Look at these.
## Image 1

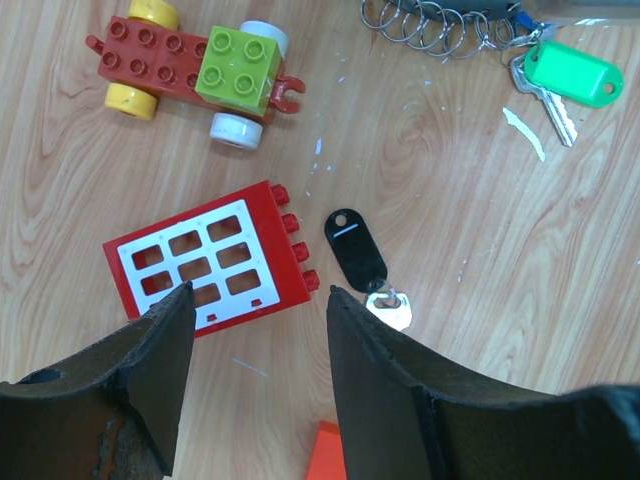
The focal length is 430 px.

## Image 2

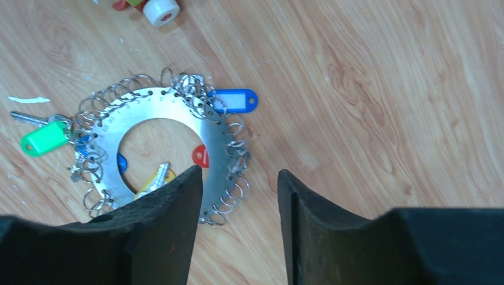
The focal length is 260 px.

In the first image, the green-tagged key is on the right.
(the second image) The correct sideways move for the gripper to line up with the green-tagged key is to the left.
